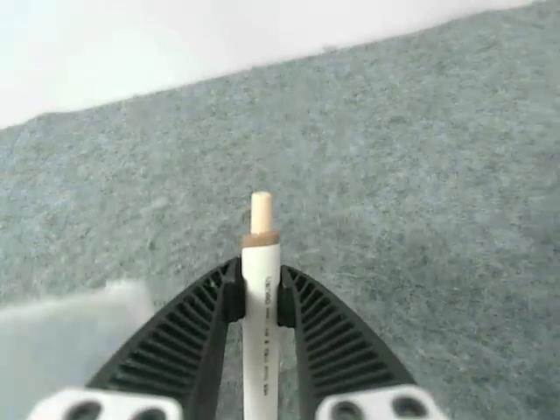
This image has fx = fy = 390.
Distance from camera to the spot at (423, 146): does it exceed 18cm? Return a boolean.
true
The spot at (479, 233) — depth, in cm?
approximately 24cm
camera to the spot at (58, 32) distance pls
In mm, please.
approximately 344mm
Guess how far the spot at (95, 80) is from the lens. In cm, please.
approximately 39cm
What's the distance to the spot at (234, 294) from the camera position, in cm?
approximately 12cm
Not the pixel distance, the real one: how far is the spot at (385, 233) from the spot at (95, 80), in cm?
approximately 32cm
